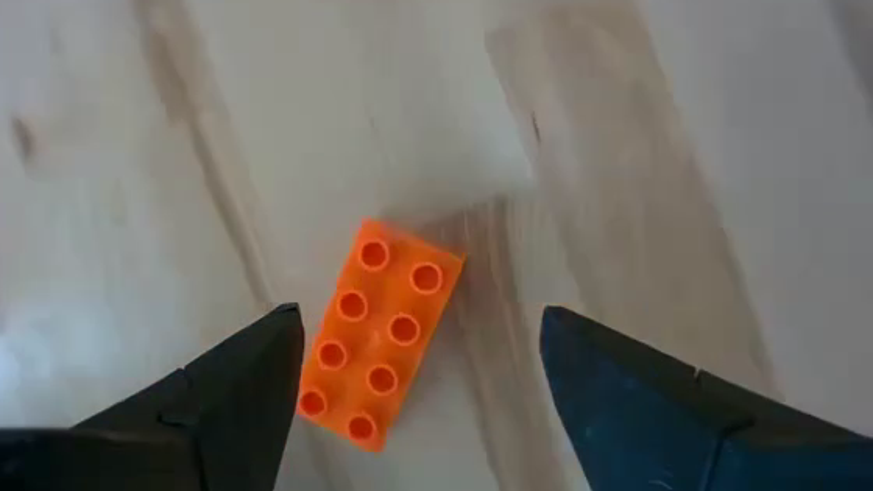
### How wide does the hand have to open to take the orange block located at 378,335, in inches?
1.2 in, roughly.

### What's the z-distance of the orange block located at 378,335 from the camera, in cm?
It's about 14.4 cm away.

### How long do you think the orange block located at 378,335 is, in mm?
Around 62 mm long.

